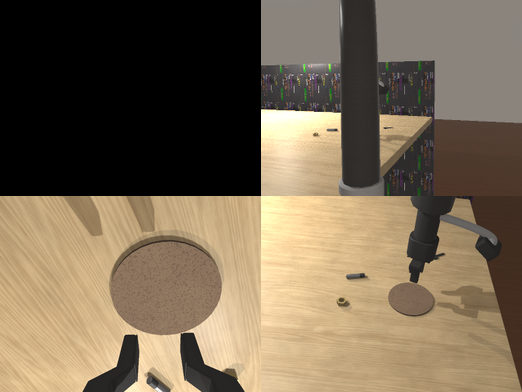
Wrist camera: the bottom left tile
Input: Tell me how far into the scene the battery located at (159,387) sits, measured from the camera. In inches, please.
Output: Approx. 10.6 inches.
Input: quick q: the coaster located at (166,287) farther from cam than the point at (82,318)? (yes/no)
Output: No.
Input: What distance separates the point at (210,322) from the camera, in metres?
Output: Approx. 0.219 metres.
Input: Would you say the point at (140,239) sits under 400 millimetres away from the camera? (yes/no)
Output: Yes.
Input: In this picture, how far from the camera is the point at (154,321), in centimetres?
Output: Approx. 21.8 centimetres.
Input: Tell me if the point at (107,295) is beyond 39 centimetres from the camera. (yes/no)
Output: No.
